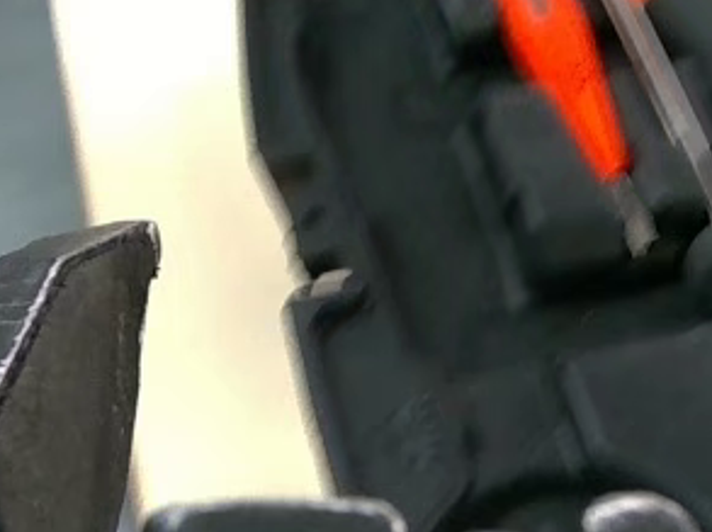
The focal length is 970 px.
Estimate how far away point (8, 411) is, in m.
0.062
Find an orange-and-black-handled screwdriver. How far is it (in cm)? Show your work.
Location: (550, 35)
Endpoints: (536, 82), (598, 55)
Size in pixels = √((598 − 536)² + (82 − 55)²) = 68 px
Real size ≈ 1.8 cm
Distance = focal length × real size ÷ size in pixels = 970 × 1.8 ÷ 68 = 25.7 cm
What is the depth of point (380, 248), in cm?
22.3
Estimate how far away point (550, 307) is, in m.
0.213
